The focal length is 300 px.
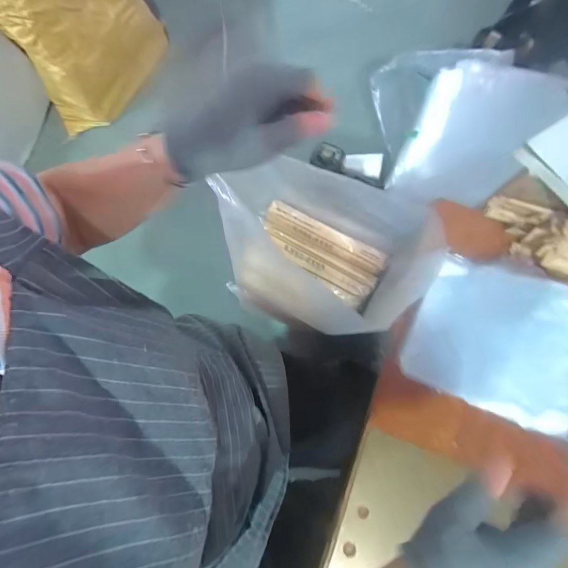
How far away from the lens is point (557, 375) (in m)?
0.387

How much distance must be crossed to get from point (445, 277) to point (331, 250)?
7.55 inches

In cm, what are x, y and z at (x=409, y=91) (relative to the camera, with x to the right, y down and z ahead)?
(40.0, -61.4, 97.2)

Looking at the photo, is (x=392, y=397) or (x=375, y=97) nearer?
(x=392, y=397)

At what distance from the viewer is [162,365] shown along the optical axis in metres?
0.229

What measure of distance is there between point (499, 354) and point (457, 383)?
6.6 centimetres

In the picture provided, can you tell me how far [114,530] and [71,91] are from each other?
1312 millimetres

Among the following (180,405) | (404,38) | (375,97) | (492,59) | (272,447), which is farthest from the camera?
(404,38)

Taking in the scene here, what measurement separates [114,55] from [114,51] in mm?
13

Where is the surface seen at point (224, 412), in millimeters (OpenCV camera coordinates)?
(-71, 154, 366)

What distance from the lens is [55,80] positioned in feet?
3.196

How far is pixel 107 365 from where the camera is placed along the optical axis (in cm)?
20.0

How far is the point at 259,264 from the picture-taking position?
57.0cm

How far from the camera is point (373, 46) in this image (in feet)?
5.212

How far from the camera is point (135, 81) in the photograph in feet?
4.040

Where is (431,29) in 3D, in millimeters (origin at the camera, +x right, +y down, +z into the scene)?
(758, -1303, 1561)

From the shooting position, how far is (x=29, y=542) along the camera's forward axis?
0.144 meters

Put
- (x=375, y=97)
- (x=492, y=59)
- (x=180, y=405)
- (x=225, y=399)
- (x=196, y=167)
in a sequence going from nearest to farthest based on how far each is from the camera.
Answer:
(x=180, y=405)
(x=196, y=167)
(x=225, y=399)
(x=492, y=59)
(x=375, y=97)

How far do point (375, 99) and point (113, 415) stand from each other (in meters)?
1.136

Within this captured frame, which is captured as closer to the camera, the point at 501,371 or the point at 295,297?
the point at 501,371

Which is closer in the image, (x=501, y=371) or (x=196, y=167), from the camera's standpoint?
(x=196, y=167)

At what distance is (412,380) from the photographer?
438 millimetres

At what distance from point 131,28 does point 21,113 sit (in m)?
0.510
